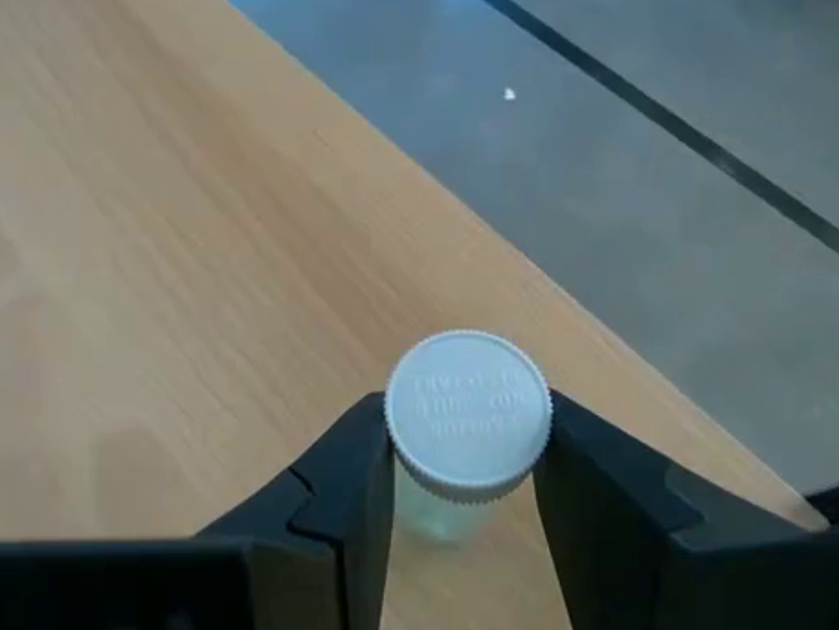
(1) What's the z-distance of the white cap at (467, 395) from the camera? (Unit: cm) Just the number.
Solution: 9.1
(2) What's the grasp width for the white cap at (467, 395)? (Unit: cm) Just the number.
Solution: 2.5
